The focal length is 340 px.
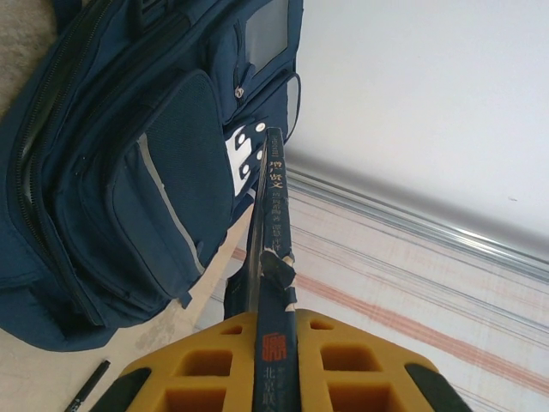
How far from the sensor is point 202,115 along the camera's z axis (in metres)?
0.300

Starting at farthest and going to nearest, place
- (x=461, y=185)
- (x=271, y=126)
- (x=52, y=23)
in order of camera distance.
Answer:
(x=461, y=185), (x=271, y=126), (x=52, y=23)

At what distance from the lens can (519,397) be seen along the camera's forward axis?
65.8 cm

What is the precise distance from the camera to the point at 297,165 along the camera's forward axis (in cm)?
93.2

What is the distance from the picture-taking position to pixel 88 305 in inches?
9.22

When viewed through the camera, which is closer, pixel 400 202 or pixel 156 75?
pixel 156 75

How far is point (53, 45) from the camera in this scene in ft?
0.665

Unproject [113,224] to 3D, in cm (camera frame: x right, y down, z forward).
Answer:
(-11.2, 1.3, 23.8)

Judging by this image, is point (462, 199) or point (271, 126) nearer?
point (271, 126)

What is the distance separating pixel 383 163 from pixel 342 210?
15.7 cm

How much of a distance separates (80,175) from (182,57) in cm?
12.2

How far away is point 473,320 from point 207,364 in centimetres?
82.2

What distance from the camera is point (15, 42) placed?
0.197 m

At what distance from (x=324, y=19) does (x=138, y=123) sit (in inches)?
16.96

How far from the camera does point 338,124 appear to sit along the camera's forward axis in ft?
2.459

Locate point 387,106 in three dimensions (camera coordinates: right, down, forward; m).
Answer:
(0.220, -0.188, 0.637)

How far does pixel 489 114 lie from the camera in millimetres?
545

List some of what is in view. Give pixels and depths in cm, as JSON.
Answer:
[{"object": "backpack", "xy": [129, 172], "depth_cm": 23.7}]
